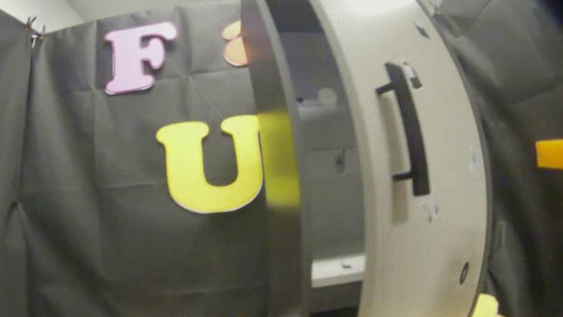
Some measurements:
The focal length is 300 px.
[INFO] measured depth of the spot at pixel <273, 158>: 602 mm
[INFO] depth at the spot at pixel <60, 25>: 1621 mm
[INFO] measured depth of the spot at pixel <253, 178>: 894 mm
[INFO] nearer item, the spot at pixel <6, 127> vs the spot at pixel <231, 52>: the spot at pixel <6, 127>
